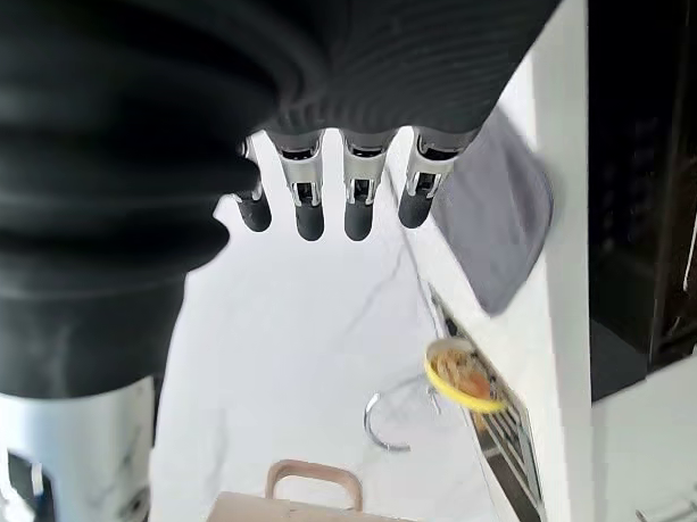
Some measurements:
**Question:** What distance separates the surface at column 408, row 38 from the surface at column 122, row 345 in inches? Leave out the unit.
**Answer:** 3.0

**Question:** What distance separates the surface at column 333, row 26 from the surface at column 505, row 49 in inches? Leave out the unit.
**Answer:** 1.4

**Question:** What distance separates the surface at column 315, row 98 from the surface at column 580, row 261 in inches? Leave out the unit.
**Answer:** 14.8

